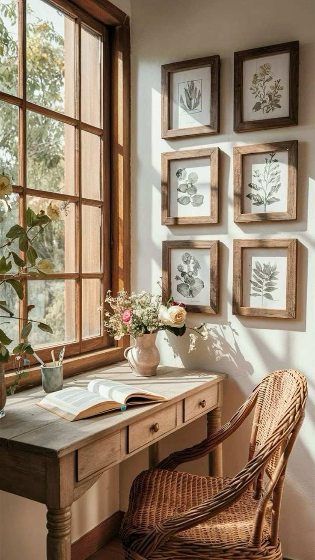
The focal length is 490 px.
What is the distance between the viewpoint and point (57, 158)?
2236mm

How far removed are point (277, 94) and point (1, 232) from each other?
1332 millimetres

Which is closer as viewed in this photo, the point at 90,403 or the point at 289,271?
the point at 90,403

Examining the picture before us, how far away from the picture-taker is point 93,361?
235 centimetres

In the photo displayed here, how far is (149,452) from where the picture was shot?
2.41m

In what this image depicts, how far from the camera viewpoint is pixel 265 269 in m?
2.22

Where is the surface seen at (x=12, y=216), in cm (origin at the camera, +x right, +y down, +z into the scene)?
(-59, -26, 197)

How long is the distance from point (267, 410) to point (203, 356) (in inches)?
20.8

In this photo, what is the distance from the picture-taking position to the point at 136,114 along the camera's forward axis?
2.59 meters

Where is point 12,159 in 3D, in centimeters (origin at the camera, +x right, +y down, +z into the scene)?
(-59, -49, 198)

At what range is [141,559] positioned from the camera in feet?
5.00

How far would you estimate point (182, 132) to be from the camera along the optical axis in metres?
2.39

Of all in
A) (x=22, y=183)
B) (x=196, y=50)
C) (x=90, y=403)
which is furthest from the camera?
(x=196, y=50)

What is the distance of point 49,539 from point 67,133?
5.61 feet

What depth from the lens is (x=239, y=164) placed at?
225cm

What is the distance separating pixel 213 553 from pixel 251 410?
632mm

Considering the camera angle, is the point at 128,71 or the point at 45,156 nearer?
the point at 45,156

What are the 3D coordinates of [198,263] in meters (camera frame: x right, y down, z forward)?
(0.20, -0.08, 2.40)

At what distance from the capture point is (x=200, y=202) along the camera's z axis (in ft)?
7.80

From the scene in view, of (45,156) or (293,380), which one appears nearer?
(293,380)

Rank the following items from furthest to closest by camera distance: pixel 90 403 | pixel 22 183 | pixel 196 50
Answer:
pixel 196 50 > pixel 22 183 > pixel 90 403

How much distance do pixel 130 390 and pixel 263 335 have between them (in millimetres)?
760

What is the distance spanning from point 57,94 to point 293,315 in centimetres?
147
